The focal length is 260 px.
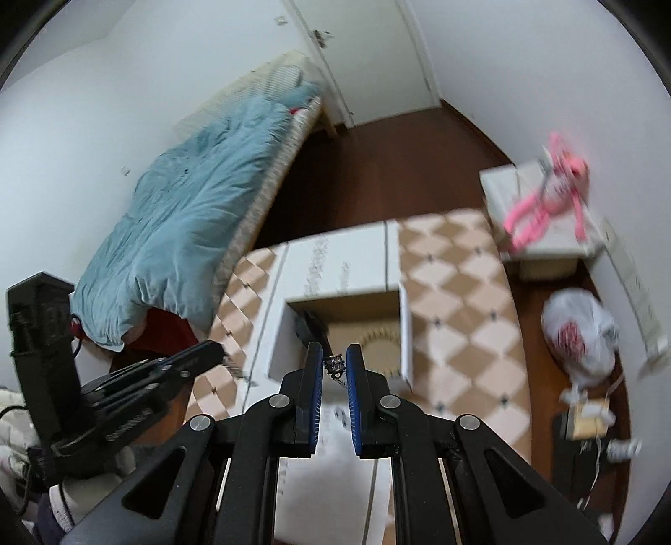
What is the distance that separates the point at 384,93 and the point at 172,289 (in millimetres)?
2315

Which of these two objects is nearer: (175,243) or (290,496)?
(290,496)

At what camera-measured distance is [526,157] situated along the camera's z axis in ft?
2.64

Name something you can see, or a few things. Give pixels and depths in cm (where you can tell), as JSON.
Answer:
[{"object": "plastic bag", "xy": [581, 336]}, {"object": "thin silver necklace", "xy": [334, 363]}, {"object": "box", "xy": [405, 331], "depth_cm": 28.1}]

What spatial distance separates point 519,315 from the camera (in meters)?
0.67

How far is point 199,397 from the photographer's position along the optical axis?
1.384ft

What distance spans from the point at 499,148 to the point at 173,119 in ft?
9.50

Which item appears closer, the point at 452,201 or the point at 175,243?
the point at 175,243

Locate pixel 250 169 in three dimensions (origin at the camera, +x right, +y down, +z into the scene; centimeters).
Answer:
(-29.3, -40.9, 81.7)

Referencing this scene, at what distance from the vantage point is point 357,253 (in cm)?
48.3

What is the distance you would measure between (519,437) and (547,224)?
2.343 ft

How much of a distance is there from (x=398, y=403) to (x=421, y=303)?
318mm

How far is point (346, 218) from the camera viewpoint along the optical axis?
4.285ft

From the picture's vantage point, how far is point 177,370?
0.471 feet

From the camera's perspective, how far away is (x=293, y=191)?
5.658 feet

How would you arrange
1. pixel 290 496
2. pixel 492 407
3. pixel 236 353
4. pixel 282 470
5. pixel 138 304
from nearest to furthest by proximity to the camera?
pixel 492 407 → pixel 290 496 → pixel 282 470 → pixel 236 353 → pixel 138 304

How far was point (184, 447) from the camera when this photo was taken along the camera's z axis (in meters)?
0.05

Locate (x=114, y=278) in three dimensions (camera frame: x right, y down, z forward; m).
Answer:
(-0.926, -0.028, 0.808)
